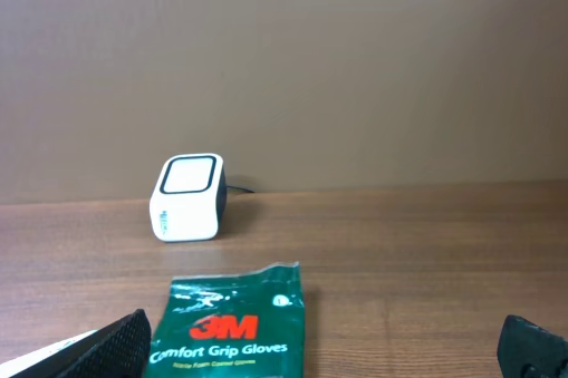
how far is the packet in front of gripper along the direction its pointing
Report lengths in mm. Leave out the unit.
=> 158
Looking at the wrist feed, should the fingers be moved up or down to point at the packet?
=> down
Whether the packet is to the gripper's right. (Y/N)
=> N
